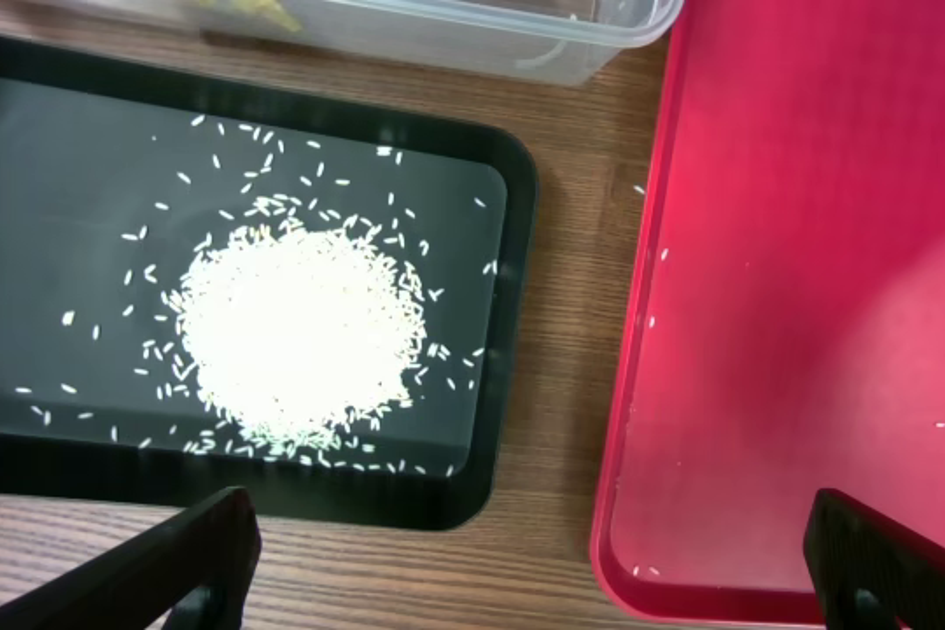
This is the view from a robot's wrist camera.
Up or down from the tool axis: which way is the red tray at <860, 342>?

down

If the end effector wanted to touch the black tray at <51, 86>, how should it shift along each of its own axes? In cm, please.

left by 21.9cm / up by 5.4cm / forward by 20.3cm

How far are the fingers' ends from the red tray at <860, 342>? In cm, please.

29.8cm

